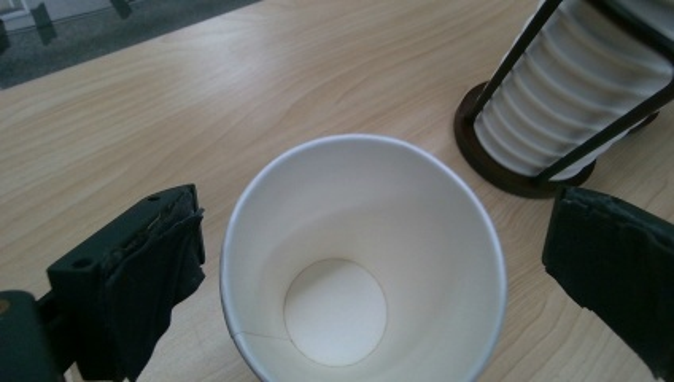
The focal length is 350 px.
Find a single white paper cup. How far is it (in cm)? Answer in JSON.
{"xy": [361, 263], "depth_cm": 20.6}
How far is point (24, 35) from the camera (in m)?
1.137
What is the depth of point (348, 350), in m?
0.189
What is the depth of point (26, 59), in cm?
109.2
